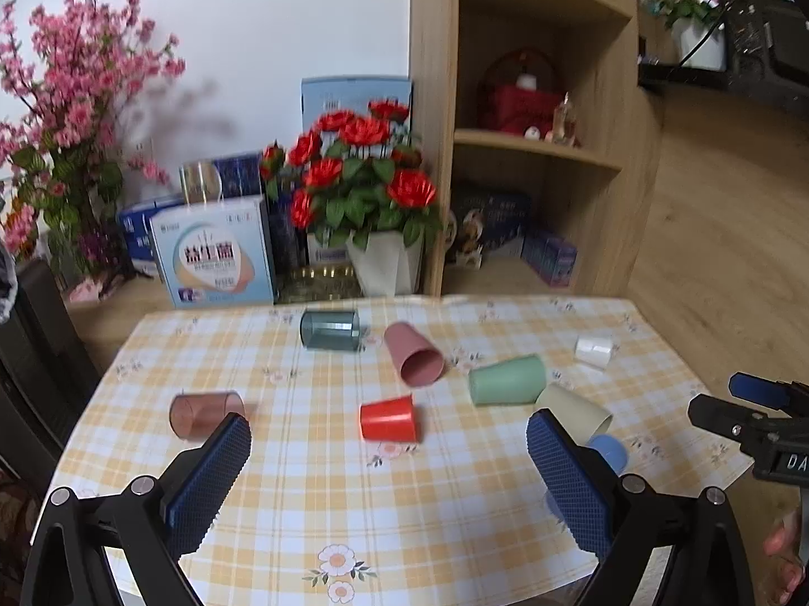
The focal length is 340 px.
Width of the red cup at 387,420 please. In cm, please.

6.8 centimetres.

Who's farther from the camera here, the yellow checked floral cloth at 334,528 or the red cup at 387,420?

The red cup.

Distance of the beige cup at 582,418 from the lens in cm?

38.5 centimetres.

